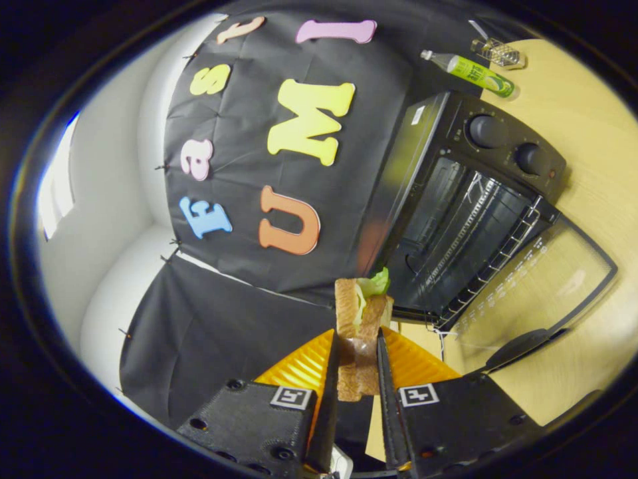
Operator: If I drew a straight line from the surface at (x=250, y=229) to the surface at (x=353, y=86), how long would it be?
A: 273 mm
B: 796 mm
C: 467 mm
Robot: B
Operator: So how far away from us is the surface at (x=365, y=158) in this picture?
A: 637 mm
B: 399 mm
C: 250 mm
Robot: A
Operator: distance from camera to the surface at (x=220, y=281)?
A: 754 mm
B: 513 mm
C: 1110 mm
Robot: C
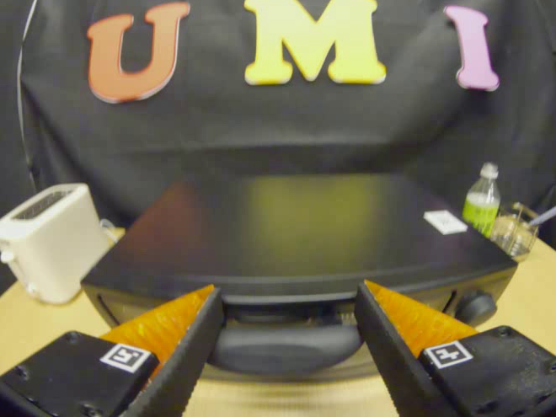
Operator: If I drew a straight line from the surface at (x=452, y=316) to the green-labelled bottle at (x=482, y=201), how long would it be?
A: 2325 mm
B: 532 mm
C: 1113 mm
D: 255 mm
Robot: D
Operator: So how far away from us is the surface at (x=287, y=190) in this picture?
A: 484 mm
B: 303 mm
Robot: B
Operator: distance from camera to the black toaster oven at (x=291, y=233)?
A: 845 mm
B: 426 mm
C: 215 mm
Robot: C
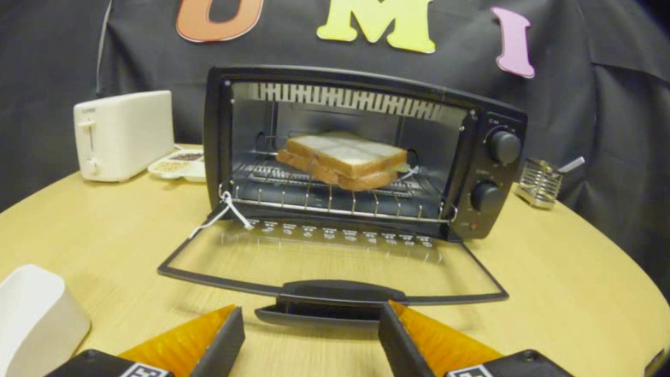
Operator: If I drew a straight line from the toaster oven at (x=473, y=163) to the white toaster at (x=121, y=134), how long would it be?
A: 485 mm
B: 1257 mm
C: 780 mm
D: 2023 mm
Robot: A
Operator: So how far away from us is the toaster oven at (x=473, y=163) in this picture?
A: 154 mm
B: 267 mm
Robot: B
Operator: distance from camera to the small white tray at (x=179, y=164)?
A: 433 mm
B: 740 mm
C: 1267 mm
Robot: A
